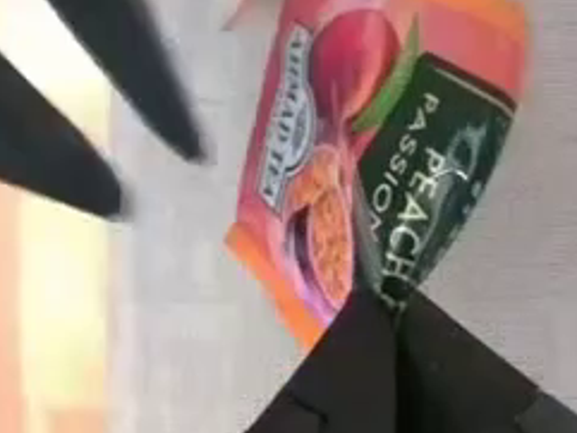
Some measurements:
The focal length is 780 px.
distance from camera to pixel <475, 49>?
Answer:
4.3 in
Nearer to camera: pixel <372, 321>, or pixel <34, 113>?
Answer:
pixel <372, 321>
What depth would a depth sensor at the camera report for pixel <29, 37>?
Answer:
10.9 in
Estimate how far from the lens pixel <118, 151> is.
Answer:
9.5 in
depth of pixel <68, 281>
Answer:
10.0 in
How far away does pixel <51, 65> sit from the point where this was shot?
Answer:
10.5 in
